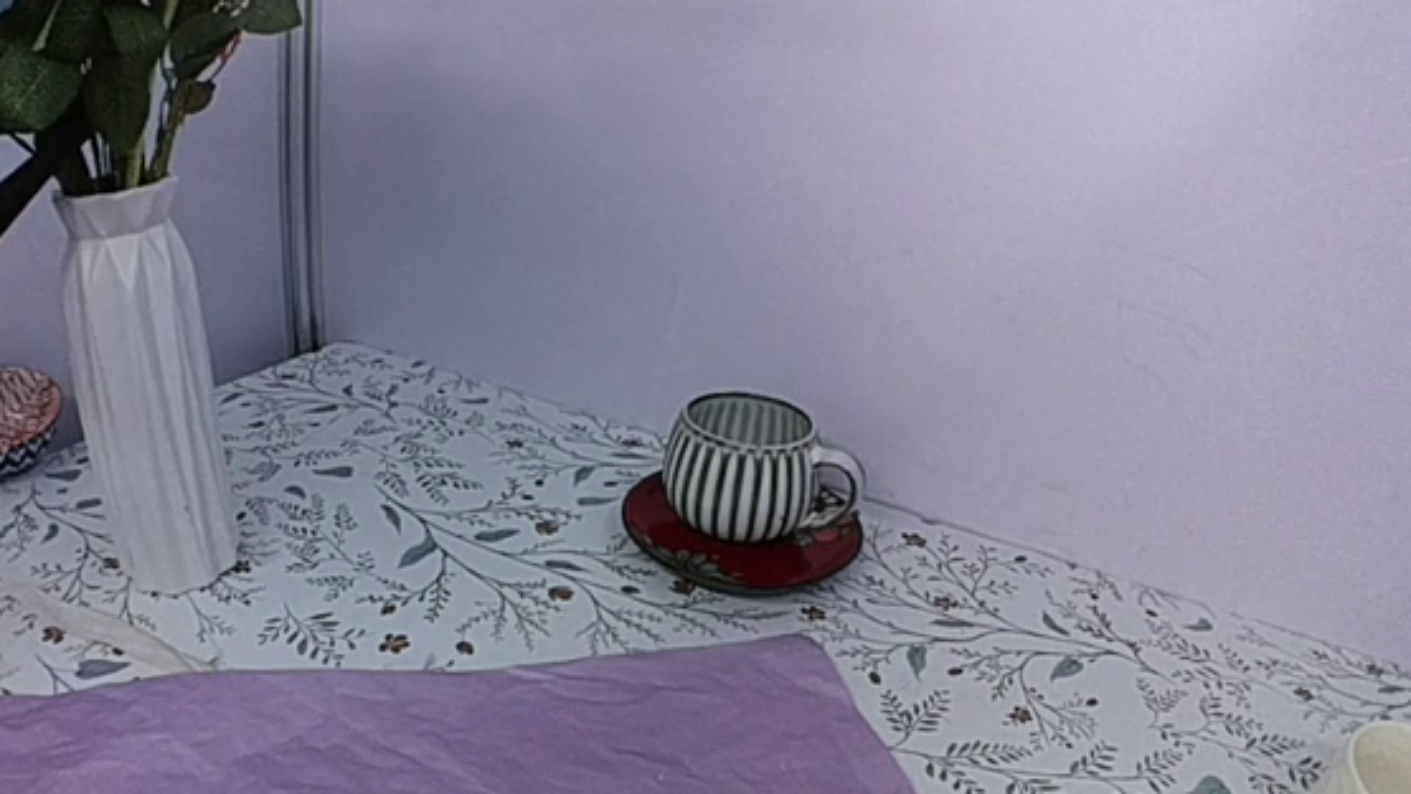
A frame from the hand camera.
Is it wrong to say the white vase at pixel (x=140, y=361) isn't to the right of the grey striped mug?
no
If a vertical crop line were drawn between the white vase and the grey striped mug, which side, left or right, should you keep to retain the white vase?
left
